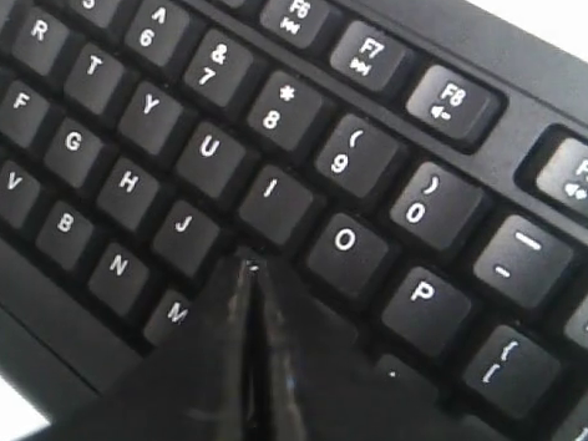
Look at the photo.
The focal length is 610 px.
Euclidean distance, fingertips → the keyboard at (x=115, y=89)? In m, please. The keyboard at (x=115, y=89) lies roughly 0.071m from the fingertips.
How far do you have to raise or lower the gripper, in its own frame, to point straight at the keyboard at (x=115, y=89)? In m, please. The up/down offset of the keyboard at (x=115, y=89) from the tool axis, in the end effector's frame, is 0.037m up.
